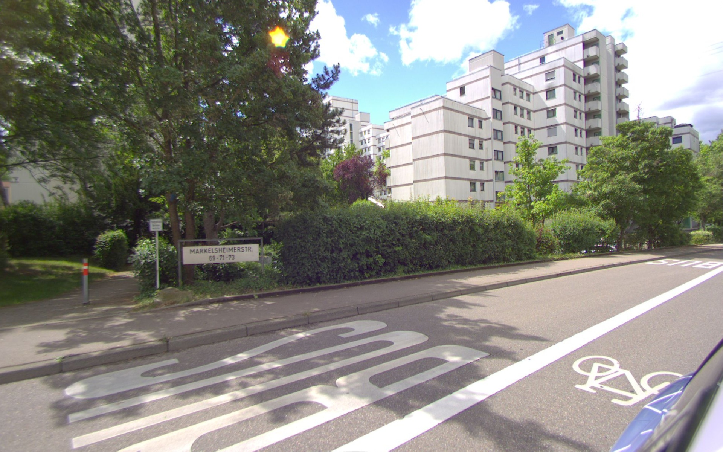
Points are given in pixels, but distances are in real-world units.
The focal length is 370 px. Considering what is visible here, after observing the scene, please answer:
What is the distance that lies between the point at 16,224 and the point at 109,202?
14.5ft

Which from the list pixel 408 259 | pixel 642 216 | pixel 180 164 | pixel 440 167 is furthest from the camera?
pixel 440 167

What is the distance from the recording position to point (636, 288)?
9.25 m

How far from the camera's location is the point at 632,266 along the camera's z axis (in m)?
14.2

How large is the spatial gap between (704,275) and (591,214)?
7.38 metres

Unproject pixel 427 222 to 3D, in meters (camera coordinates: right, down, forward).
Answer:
(2.09, 0.01, 10.94)

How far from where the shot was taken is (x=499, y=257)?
13.6 m

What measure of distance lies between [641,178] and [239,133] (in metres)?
23.6

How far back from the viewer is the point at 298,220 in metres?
8.20

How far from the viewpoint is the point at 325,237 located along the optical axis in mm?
8441

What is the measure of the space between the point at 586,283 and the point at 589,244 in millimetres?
9802

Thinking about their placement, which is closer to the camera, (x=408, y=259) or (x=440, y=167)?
(x=408, y=259)

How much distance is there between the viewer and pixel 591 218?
1843 centimetres

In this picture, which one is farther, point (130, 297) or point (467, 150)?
point (467, 150)

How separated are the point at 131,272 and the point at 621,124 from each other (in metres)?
25.4

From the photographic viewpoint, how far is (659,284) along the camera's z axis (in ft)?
32.3

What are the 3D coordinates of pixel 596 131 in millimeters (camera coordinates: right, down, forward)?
(39033, -14137, 60803)

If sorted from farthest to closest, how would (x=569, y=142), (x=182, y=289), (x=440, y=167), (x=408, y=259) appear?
(x=569, y=142) > (x=440, y=167) > (x=408, y=259) > (x=182, y=289)

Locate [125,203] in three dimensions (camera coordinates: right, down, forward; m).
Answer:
(-14.60, -1.07, 23.58)

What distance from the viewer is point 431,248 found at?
11119mm

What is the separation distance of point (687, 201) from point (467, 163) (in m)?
25.8

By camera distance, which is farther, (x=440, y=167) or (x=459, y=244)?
(x=440, y=167)

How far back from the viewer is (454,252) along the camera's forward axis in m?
11.9
